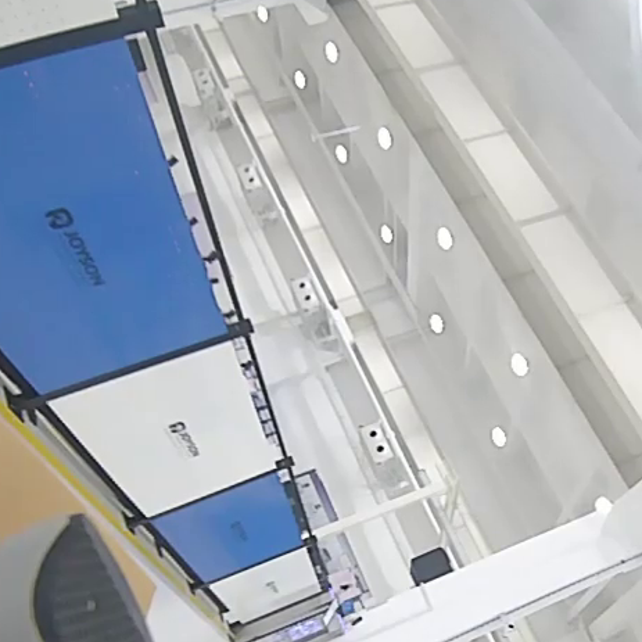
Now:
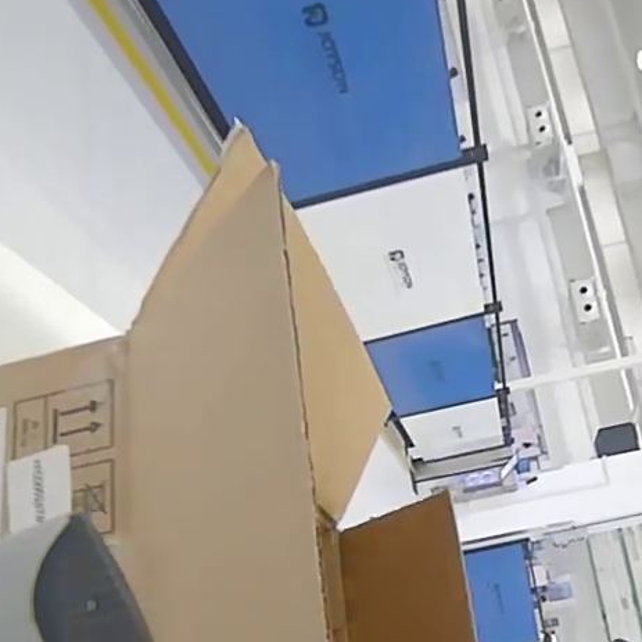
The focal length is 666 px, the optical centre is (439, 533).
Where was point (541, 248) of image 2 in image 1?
[326, 402]
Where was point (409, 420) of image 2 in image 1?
[219, 585]
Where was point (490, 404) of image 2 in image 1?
[300, 554]
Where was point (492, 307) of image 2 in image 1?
[284, 462]
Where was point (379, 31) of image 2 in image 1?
[132, 230]
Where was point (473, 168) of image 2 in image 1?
[241, 340]
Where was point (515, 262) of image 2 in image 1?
[302, 417]
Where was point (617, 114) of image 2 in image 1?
[373, 280]
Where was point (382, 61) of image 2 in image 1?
[139, 256]
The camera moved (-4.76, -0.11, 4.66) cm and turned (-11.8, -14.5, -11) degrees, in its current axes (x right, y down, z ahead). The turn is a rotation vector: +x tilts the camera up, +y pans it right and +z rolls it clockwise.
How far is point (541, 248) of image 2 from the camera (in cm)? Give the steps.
Match in image 1: (326, 402)
Lens distortion: small
Without the rotation = (326, 402) rotated by (11.8, 14.5, 11) degrees = (536, 249)
Shift in x = 536 - 541 = -5 px, too small to triangulate
Depth ≈ 623.7 cm
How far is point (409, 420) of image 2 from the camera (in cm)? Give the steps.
Match in image 1: (219, 585)
Lens distortion: small
Without the rotation = (219, 585) rotated by (11.8, 14.5, 11) degrees = (401, 423)
Shift in x = 401 - 409 = -8 px, too small to triangulate
Depth ≈ 551.5 cm
